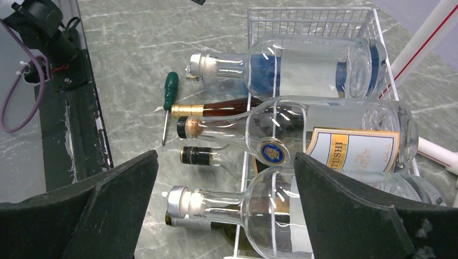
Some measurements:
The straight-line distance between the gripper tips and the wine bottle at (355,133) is 5.8 inches.
